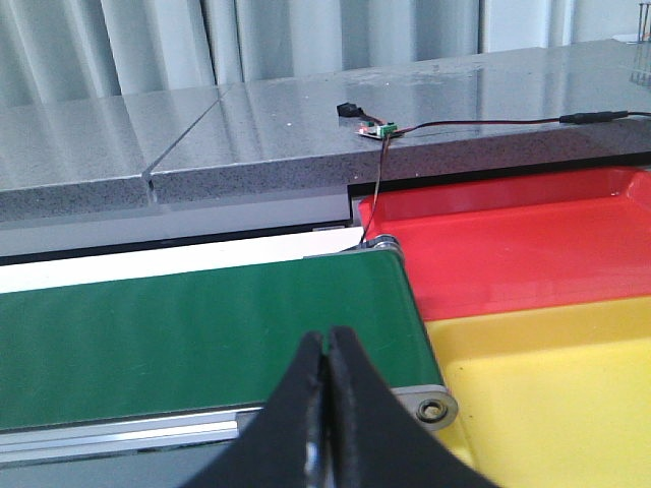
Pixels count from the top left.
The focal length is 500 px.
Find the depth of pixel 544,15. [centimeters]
It's 109.8 cm away.
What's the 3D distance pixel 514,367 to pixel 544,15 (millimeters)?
~993 mm
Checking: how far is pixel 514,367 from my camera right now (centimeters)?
Its depth is about 35.9 cm.
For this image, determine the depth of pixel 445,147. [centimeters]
Around 55.1 cm.
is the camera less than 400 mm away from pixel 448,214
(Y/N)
N.
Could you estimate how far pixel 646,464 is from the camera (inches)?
It's roughly 11.1 in from the lens.
